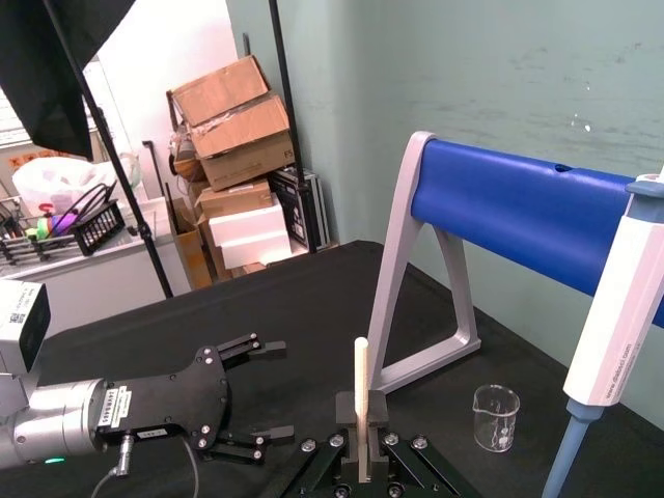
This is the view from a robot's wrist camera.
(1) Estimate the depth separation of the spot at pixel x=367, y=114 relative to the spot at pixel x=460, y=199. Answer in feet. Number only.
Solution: 3.0
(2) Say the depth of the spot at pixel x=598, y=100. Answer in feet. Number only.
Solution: 2.0
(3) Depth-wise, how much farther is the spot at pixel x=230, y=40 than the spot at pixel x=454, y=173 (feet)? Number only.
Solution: 6.5
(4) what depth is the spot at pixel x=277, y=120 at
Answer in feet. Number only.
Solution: 5.5
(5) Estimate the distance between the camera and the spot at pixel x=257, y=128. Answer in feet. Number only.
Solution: 5.4
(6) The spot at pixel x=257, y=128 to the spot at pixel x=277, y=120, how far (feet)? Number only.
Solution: 0.3
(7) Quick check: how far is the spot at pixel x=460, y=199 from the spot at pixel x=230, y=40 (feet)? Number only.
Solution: 7.9
